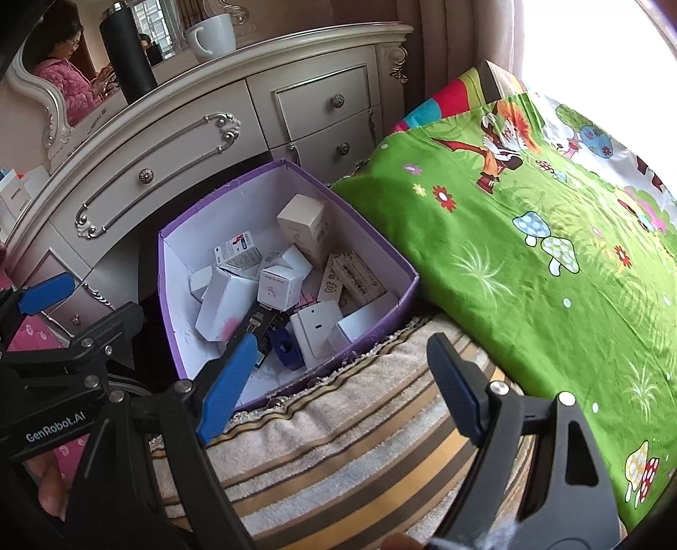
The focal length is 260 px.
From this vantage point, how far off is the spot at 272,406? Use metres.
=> 0.164
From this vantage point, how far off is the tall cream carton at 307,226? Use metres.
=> 0.310
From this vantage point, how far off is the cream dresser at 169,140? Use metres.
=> 0.326
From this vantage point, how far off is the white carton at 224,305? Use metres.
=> 0.285
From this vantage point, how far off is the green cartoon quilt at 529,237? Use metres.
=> 0.237
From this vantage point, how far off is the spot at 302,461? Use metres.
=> 0.108
